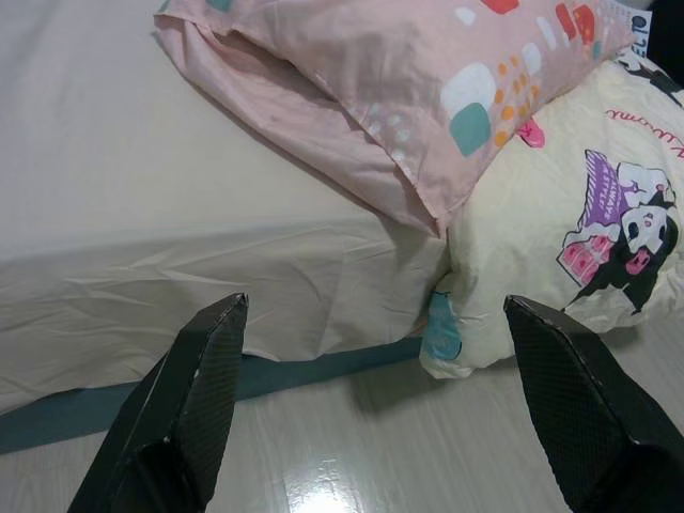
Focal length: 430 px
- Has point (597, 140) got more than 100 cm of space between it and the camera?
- No.
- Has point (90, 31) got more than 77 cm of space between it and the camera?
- No.
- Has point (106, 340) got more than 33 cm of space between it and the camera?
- Yes.
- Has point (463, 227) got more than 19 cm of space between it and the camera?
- Yes.
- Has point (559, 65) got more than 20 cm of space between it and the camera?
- Yes.
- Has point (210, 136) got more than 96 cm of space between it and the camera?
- No.
